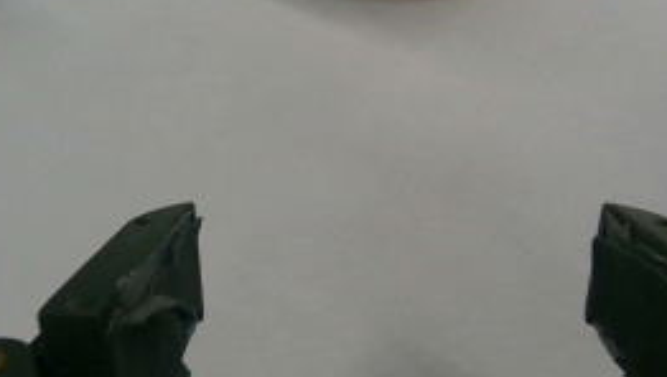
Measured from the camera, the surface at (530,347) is fourteen centimetres away.
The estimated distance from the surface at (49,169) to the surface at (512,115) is sixteen centimetres.
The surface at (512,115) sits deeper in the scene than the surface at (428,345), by five centimetres.
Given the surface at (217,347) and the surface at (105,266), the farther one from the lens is the surface at (217,347).
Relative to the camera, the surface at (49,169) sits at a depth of nineteen centimetres.
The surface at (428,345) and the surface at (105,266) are nine centimetres apart.
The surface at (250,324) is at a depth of fifteen centimetres.
